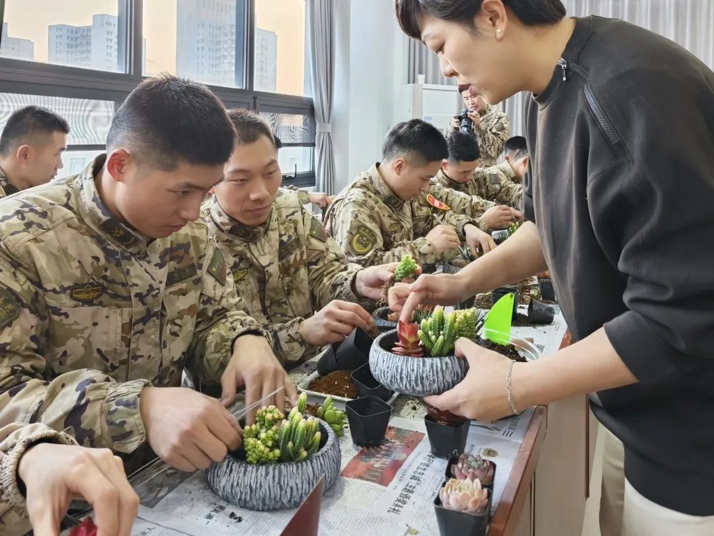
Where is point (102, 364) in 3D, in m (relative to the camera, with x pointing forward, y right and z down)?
(1.28, -0.55, 0.21)

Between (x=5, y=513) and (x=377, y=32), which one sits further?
(x=377, y=32)

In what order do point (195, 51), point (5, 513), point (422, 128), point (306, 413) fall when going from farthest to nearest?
point (195, 51), point (422, 128), point (306, 413), point (5, 513)

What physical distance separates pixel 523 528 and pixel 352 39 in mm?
6074

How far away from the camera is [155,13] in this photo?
4.54 metres

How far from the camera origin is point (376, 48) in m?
6.91

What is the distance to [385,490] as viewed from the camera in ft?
3.39

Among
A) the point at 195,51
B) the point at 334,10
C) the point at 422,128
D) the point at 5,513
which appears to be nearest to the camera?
the point at 5,513

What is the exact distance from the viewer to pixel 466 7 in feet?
3.34

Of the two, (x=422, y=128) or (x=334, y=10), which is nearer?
(x=422, y=128)

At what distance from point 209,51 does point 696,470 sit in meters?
5.14

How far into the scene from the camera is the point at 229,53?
17.9ft

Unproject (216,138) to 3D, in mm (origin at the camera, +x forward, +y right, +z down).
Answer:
(1251, -296, -273)

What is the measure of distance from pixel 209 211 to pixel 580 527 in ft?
5.30

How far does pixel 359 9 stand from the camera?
6504mm

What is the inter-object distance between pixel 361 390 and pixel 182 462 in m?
0.46

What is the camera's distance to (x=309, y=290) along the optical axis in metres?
2.11

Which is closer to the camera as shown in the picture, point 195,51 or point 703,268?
point 703,268

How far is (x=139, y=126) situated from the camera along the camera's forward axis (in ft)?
4.00

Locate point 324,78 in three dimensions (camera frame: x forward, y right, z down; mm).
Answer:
(6340, -350, -2029)

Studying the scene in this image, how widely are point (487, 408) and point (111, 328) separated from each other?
805mm

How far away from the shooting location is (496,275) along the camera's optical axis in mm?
1524

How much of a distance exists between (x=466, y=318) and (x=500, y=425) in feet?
0.79
